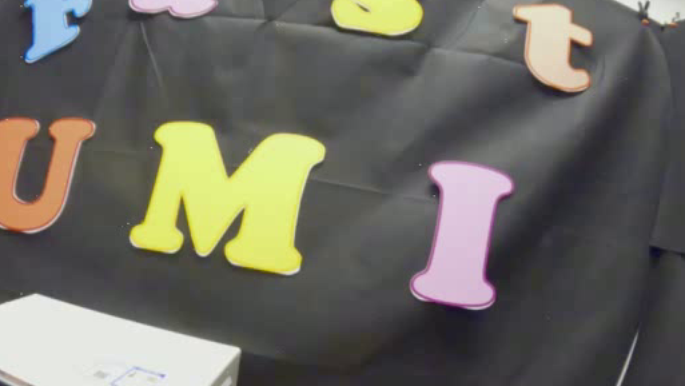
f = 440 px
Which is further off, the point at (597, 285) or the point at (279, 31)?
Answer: point at (279, 31)
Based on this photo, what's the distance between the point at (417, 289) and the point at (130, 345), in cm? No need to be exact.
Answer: 52
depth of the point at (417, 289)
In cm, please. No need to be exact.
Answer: 77
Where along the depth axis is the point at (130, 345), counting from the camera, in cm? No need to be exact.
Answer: 52
